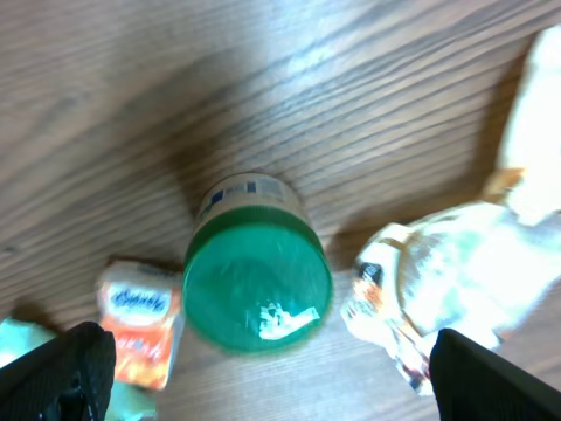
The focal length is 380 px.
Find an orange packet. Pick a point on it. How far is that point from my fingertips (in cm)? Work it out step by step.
Where the fingertips would meet: at (265, 346), depth ≈ 9.5 cm
Orange packet: at (139, 287), depth ≈ 22.0 cm
Forward = object depth − fingertip depth = 22.0 − 9.5 = 12.5 cm
Right of the fingertips ≈ -7.4 cm
Down from the fingertips ≈ 1.0 cm
Total distance = √(forward² + right² + down²) = √(12.5² + (-7.4)² + 1.0²) = 14.6 cm
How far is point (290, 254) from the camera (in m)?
0.155
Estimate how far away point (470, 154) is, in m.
0.233
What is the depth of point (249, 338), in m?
0.167
